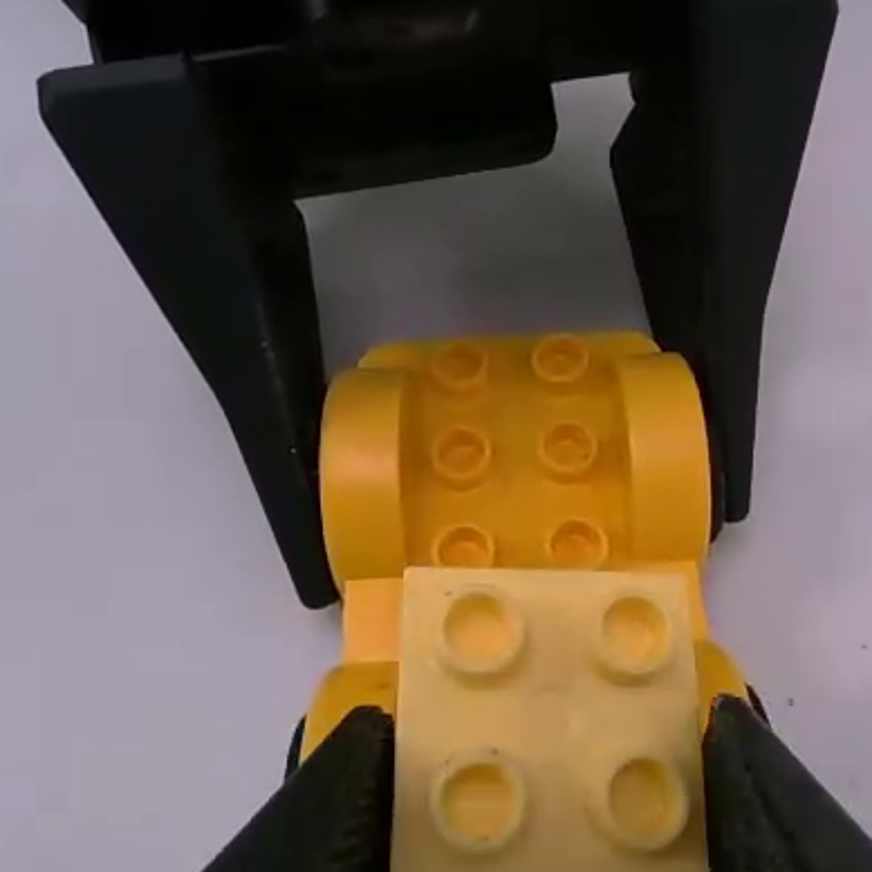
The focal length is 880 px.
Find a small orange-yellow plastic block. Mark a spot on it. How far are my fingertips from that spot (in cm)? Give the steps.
Where the fingertips would meet: at (547, 751), depth ≈ 9.5 cm
Small orange-yellow plastic block: at (550, 835), depth ≈ 8.0 cm
Forward = object depth − fingertip depth = 8.0 − 9.5 = -1.5 cm
Right of the fingertips ≈ 0.0 cm
Down from the fingertips ≈ 0.2 cm
Total distance = √(forward² + right² + down²) = √((-1.5)² + 0.0² + 0.2²) = 1.5 cm
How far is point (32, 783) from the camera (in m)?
0.13
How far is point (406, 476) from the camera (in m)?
0.11
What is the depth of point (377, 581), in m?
0.11
